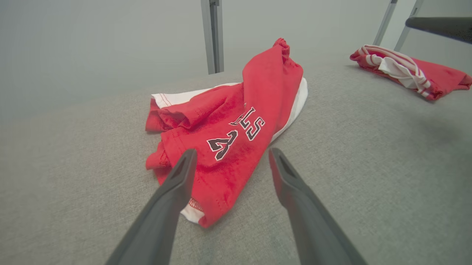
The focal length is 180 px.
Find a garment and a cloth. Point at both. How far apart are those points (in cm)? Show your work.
Garment: pixel (225, 120), depth ≈ 19.9 cm
Cloth: pixel (430, 78), depth ≈ 30.0 cm
Difference in the image plane ≈ 36.5 cm
Depth difference = 30.0 - 19.9 = 10.1 cm
Straight-line distance = sqrt(difference in the image plane^2 + depth difference^2) = sqrt(36.5^2 + 10.1^2) = 37.9 cm
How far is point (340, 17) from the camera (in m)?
0.816
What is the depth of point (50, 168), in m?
0.188
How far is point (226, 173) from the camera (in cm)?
15.2
